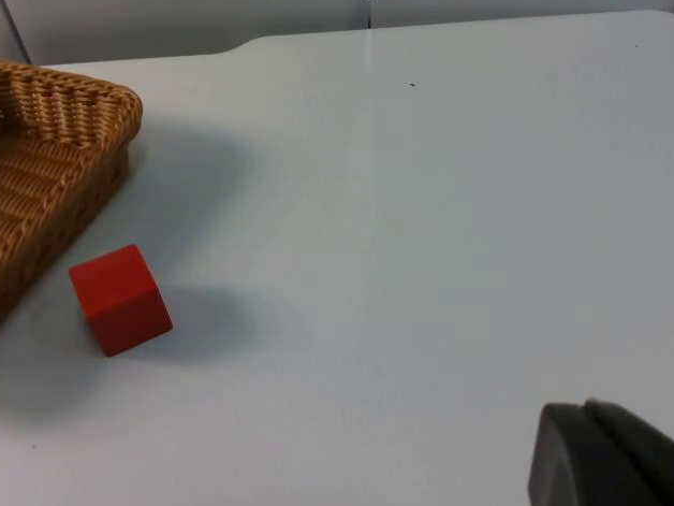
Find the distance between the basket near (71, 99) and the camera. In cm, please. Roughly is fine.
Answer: 59 cm.
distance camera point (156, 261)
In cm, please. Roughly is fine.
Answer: 53 cm.
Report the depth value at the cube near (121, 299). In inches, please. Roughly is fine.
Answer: 17 in.
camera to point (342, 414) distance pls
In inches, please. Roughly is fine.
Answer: 17 in.
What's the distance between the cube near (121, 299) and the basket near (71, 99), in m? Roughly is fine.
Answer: 0.24 m.
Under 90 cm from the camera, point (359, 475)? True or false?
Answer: True.
